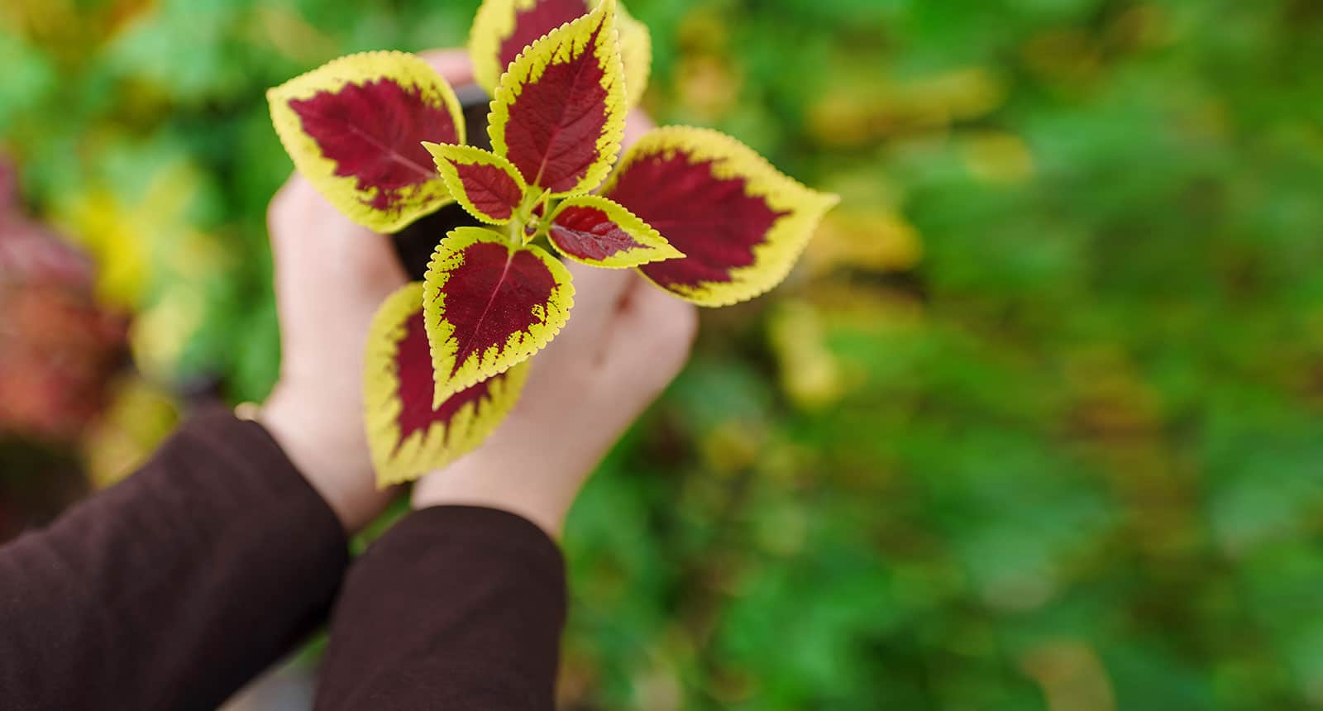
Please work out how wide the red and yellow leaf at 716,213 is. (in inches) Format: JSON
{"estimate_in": 2.2}
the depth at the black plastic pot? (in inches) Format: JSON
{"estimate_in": 16.3}
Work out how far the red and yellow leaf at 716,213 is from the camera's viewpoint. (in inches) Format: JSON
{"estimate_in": 15.0}
